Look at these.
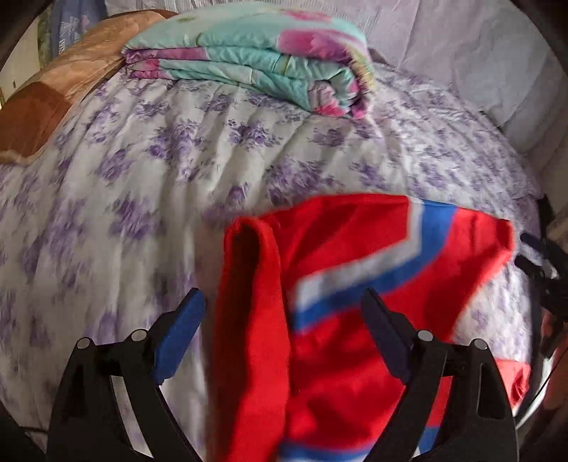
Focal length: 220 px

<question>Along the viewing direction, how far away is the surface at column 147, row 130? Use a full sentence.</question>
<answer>The distance between the lens and the surface at column 147, row 130 is 19.5 centimetres.</answer>
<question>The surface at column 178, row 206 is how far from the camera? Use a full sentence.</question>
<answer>Judging by eye, the surface at column 178, row 206 is 16.7 centimetres from the camera.</answer>
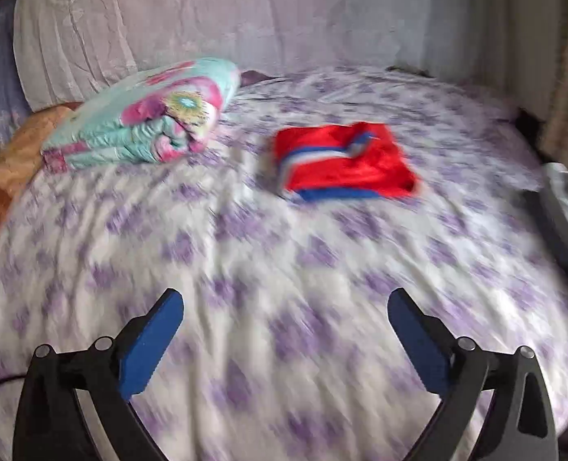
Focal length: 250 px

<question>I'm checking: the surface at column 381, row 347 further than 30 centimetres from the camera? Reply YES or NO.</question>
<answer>NO</answer>
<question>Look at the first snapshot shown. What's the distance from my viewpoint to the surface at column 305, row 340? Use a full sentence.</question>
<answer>The distance between the camera and the surface at column 305, row 340 comes out to 13.3 centimetres.</answer>
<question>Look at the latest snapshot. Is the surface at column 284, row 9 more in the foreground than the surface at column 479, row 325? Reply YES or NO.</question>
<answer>NO</answer>
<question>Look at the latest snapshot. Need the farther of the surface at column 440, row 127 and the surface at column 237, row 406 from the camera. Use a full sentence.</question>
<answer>Of the surface at column 440, row 127 and the surface at column 237, row 406, the one sitting further away is the surface at column 440, row 127.</answer>
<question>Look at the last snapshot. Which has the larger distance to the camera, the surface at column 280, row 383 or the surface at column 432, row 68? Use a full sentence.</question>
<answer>Of the surface at column 280, row 383 and the surface at column 432, row 68, the one with the larger depth is the surface at column 432, row 68.</answer>
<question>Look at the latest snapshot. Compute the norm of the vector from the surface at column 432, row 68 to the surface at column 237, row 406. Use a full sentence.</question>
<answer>As the crow flies, the surface at column 432, row 68 to the surface at column 237, row 406 is 95.2 centimetres.</answer>
